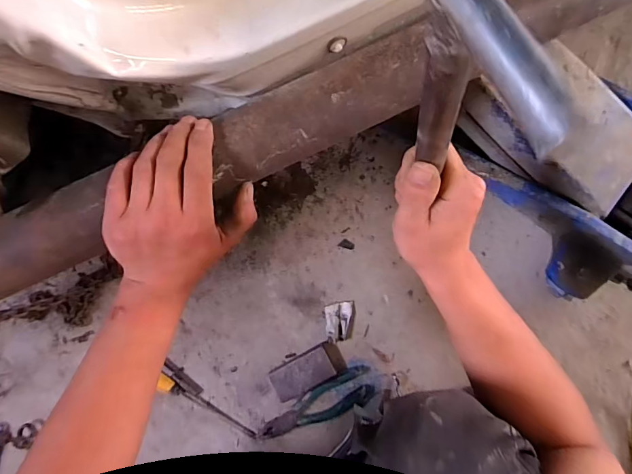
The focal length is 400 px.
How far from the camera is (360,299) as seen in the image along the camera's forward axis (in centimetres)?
70.3

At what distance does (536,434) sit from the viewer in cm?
34.9

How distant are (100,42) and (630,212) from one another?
0.671 m

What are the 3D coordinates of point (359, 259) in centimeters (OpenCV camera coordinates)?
(7.6, 3.9, 70.8)

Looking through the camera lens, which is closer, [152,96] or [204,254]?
[204,254]

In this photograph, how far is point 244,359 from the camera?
2.320ft

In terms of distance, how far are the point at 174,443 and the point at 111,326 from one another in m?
0.490

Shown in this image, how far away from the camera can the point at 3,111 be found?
299mm

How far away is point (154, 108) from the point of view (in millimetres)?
393

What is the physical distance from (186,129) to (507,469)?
1.119 feet

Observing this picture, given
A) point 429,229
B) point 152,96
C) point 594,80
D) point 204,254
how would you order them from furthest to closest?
point 594,80 > point 152,96 > point 204,254 > point 429,229

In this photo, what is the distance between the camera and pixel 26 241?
0.319 meters

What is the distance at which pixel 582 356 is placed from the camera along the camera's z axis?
25.38 inches

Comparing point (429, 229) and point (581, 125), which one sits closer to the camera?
point (429, 229)

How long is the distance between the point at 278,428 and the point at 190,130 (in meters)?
0.553

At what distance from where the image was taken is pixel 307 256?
28.22 inches

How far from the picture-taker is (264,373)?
2.293 feet

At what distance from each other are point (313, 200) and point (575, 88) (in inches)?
16.32

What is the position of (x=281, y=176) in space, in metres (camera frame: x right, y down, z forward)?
(-0.062, -0.110, 0.737)

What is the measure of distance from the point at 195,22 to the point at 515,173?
465 mm

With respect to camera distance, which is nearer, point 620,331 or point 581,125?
point 581,125

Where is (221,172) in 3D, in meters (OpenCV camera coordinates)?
(-0.077, -0.053, 0.329)

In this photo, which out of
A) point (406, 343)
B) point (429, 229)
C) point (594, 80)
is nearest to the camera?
point (429, 229)
